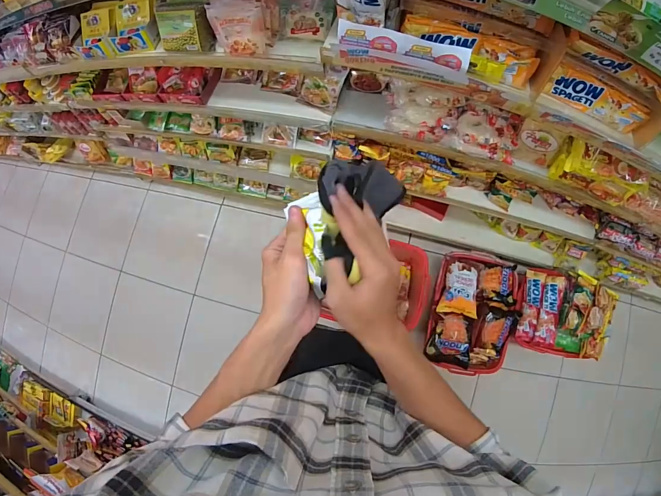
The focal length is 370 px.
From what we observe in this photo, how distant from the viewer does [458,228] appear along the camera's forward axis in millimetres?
1174

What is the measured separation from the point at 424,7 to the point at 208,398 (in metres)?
0.646

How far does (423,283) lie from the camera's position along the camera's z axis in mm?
1140

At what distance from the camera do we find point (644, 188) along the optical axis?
60.5 centimetres

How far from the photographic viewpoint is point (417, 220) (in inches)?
49.64

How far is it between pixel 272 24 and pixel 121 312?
1185mm

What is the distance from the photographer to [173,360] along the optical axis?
1.227 metres

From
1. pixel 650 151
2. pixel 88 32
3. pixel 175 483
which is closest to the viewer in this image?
pixel 175 483

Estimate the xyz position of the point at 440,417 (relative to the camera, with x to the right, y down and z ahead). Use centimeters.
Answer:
(11.6, 17.8, 34.7)

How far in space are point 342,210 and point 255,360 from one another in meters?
0.168

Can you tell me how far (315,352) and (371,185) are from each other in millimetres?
228

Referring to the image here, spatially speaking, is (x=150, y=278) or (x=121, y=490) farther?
(x=150, y=278)

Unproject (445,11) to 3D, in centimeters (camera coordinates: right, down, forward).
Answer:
(19.2, -39.7, 50.1)

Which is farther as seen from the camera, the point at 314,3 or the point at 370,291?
the point at 314,3

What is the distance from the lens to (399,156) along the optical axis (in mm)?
932

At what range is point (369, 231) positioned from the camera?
14.10 inches

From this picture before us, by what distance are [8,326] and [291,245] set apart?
1.730 m

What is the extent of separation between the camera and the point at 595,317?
35.60 inches

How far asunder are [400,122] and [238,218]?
0.853 metres

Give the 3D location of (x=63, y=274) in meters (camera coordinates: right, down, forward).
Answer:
(-1.170, 0.110, 1.296)

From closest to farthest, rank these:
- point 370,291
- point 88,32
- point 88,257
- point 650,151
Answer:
point 370,291, point 650,151, point 88,32, point 88,257

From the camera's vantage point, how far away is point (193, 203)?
136.3 cm

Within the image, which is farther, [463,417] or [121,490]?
[463,417]
